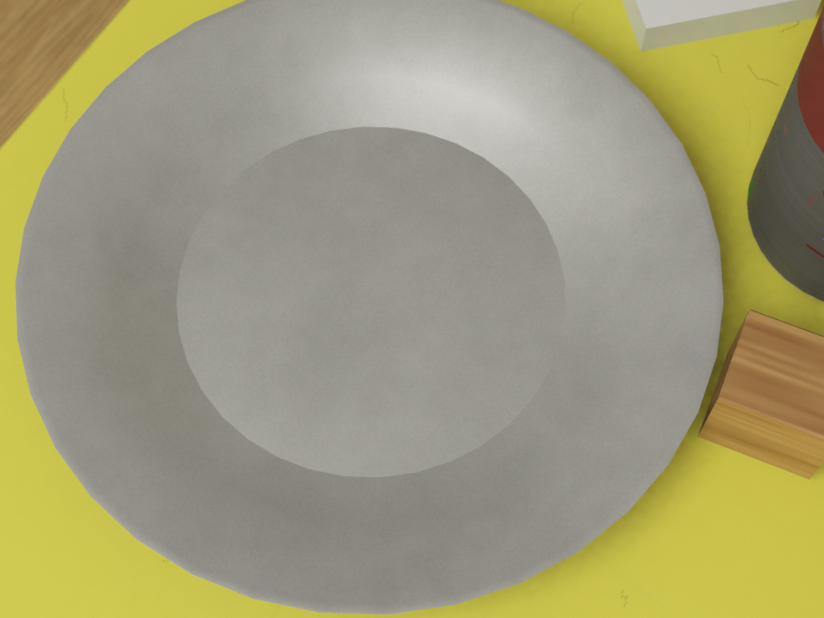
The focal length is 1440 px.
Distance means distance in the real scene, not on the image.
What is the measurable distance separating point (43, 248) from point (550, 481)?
17.9 centimetres

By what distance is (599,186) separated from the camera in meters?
0.49

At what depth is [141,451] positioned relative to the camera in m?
0.45

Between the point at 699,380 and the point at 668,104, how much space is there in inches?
4.70

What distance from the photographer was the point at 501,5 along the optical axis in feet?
1.66

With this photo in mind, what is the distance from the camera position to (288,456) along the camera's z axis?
45.6 cm

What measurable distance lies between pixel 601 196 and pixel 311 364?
113mm

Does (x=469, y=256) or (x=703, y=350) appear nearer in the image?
(x=703, y=350)

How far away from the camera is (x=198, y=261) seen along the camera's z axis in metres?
0.49

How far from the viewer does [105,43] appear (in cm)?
52.8

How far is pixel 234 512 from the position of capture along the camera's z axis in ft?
1.44

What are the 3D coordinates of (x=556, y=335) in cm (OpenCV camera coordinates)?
(4.7, 0.9, 47.4)

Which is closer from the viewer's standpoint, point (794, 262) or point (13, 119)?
point (794, 262)

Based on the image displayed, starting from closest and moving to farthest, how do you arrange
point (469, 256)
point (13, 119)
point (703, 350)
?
point (703, 350) < point (469, 256) < point (13, 119)

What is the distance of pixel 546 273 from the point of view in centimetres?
48.4

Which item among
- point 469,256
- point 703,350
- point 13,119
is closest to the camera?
point 703,350

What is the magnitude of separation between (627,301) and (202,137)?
156 millimetres

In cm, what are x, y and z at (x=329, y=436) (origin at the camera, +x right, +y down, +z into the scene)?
(-2.6, 4.1, 45.9)

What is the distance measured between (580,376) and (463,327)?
0.04 meters

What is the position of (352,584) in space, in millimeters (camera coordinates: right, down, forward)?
(-17, 81, 421)

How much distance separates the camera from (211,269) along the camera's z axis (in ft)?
1.59

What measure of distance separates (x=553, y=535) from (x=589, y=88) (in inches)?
6.29
